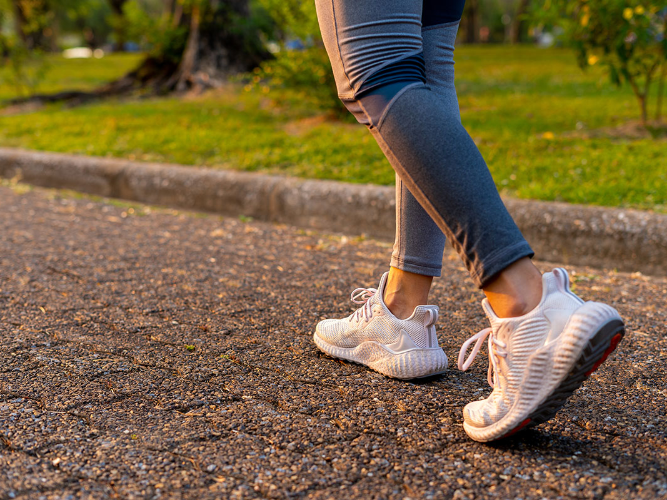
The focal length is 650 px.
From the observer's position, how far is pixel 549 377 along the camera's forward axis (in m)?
1.20

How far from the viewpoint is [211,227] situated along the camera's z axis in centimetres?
367

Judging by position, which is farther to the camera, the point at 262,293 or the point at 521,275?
the point at 262,293

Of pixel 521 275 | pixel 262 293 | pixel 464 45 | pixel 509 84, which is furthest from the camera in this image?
pixel 464 45

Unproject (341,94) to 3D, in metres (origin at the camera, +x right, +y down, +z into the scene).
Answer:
(0.02, -0.34, 1.44)

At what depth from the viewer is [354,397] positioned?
1556mm

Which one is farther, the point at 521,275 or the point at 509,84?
the point at 509,84

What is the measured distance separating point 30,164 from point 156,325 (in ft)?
11.6

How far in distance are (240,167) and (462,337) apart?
2647 mm

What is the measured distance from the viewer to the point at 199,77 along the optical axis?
821cm

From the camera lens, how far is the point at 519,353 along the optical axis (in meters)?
1.25

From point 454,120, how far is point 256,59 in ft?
25.0

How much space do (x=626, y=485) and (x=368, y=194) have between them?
2524mm

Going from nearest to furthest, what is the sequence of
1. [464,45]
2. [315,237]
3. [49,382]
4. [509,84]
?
1. [49,382]
2. [315,237]
3. [509,84]
4. [464,45]

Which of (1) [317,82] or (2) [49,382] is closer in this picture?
(2) [49,382]

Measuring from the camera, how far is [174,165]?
14.8 ft

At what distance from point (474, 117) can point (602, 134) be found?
124 centimetres

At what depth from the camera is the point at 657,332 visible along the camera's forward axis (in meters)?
2.03

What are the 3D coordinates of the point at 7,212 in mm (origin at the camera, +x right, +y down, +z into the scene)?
(-1903, -221, 3832)

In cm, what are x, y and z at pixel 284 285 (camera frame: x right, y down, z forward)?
(-19, 14, 254)

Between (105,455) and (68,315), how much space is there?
0.98 metres

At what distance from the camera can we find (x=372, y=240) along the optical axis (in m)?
3.44

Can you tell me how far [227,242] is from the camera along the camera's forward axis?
3307 mm
